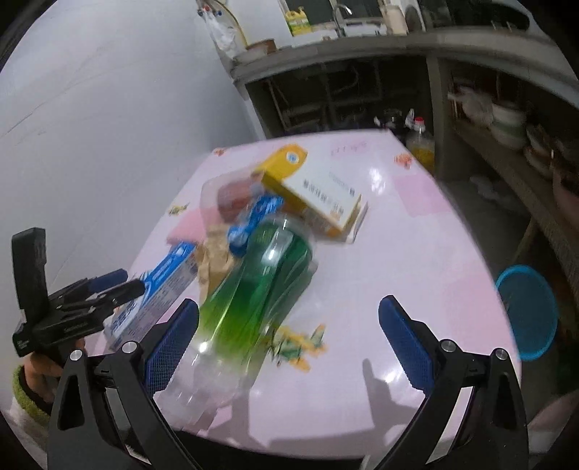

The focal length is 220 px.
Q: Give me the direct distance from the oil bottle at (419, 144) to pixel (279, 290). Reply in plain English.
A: Looks like 1069 millimetres.
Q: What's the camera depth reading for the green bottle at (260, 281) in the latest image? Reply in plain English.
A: That's 193 millimetres.
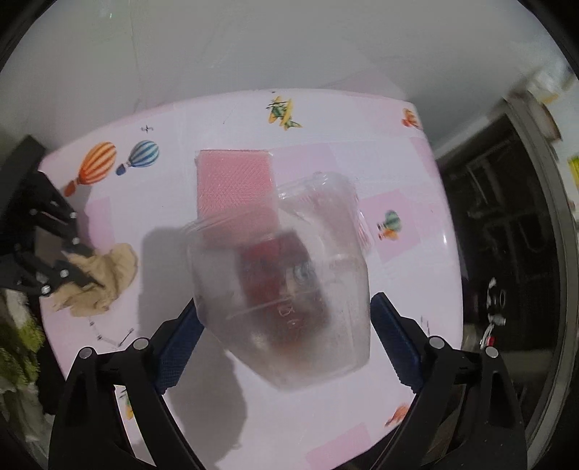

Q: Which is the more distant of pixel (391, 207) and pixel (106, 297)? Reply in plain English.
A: I'd go with pixel (391, 207).
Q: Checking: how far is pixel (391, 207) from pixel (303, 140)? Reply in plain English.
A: It comes to 162 millimetres.
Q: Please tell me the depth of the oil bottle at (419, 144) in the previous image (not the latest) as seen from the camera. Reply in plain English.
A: Close to 875 millimetres.
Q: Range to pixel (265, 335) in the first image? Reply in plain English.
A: 195 millimetres.
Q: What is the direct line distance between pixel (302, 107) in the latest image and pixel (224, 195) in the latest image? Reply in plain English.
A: 205 millimetres
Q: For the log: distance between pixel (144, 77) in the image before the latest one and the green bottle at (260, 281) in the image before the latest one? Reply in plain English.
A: The distance is about 688 millimetres.
